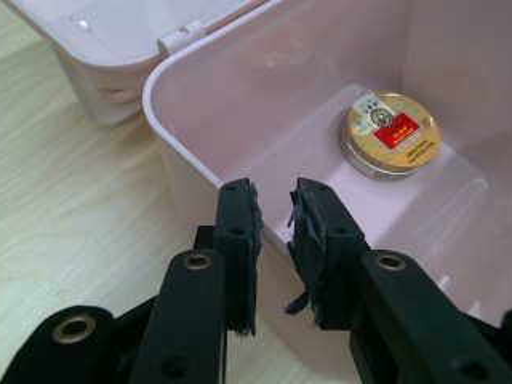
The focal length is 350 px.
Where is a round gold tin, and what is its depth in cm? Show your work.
Position in the image: (392, 136)
Opposite edges: (354, 102), (419, 167)
Span in pixels = sqrt((419 - 354)^2 + (167 - 102)^2) = 92 px
Actual span: about 6.8 cm
Distance from the camera = focal length * actual span / span in pixels = 350 * 6.8 / 92 = 25.9 cm
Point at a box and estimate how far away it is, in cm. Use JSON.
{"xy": [250, 95], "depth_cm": 20.3}
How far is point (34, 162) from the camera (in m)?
0.254
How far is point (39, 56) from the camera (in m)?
0.301
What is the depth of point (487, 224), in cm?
25.4
